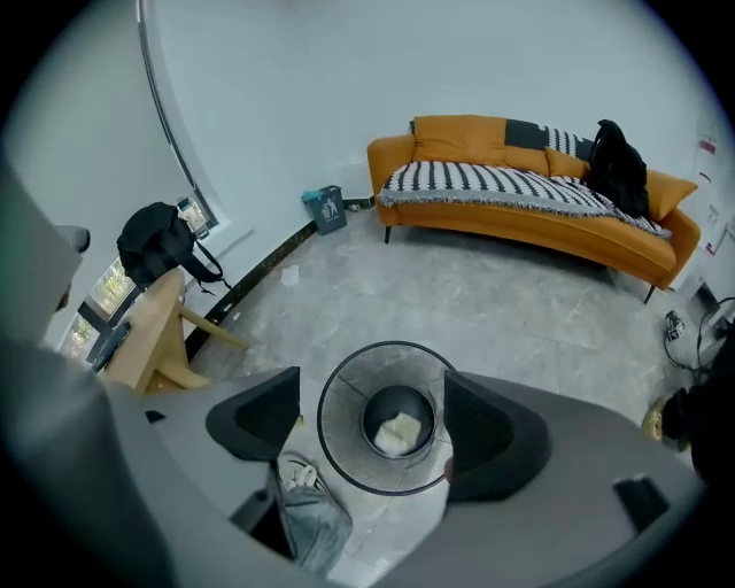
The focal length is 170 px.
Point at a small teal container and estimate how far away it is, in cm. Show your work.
Pixel: (326, 209)
Opposite edges: (310, 214), (344, 205)
Size in the image = √((344 - 310)² + (214 - 205)²) = 35 px
True size ≈ 23.6 cm
Distance = focal length × true size / size in the image = 170 × 23.6 / 35 = 114.6 cm
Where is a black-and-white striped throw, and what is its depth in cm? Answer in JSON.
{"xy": [493, 187], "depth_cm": 49.6}
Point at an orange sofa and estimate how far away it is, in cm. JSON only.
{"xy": [459, 138], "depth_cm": 66.3}
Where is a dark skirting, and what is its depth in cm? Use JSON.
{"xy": [270, 258], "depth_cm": 100.1}
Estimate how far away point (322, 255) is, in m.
1.023
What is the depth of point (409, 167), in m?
0.748
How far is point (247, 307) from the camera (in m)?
0.836
